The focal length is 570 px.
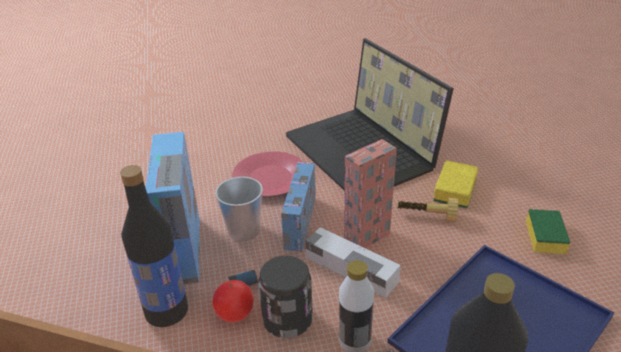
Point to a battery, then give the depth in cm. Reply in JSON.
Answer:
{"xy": [245, 277], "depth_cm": 103.6}

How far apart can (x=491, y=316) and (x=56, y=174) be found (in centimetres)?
108.5

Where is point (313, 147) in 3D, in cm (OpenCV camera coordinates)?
(0.8, -6.8, 139.5)

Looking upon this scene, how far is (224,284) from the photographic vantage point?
97.3 cm

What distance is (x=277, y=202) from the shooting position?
1.248m

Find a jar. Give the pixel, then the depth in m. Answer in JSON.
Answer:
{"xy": [285, 296], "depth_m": 0.896}

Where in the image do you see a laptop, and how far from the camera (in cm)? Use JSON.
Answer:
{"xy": [384, 114], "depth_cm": 143.1}

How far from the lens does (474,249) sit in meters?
1.114

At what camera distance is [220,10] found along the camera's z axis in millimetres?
2204

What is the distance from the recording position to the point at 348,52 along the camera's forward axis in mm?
1866

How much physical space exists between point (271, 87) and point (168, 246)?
2.850 feet

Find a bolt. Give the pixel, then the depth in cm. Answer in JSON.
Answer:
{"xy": [434, 207], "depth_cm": 117.2}

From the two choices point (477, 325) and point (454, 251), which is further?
point (454, 251)

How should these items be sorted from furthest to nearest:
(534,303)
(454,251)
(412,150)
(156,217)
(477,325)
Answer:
(412,150) > (454,251) > (534,303) > (156,217) > (477,325)

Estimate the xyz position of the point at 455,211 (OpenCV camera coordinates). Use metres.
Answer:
(0.292, 0.071, 1.152)

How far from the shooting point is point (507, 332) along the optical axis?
63.3 cm

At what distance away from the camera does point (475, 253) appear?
108.9 cm

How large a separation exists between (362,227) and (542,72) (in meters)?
0.959

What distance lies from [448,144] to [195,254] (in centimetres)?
69.4

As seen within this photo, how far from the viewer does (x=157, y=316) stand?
96.4 cm

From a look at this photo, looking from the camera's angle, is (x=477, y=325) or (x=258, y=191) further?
(x=258, y=191)
